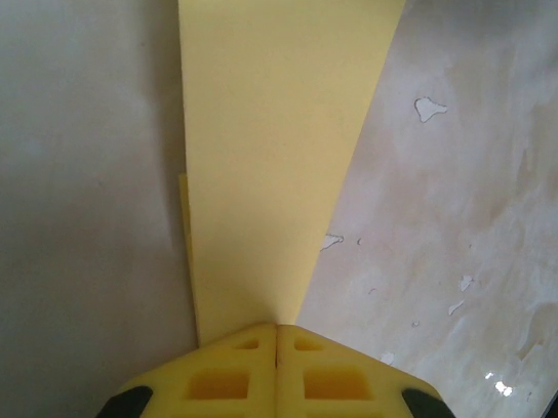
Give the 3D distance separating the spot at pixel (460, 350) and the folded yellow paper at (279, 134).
130 mm
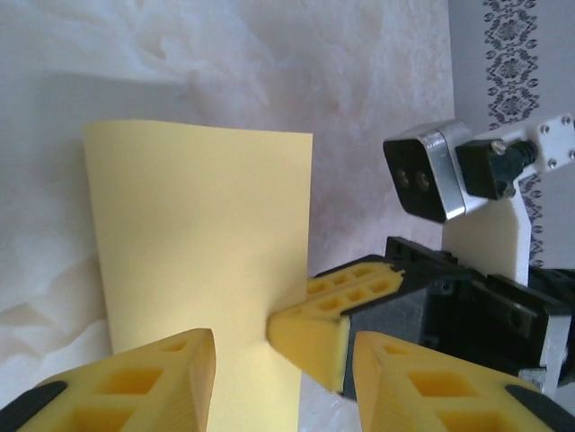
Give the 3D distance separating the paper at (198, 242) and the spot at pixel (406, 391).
91 mm
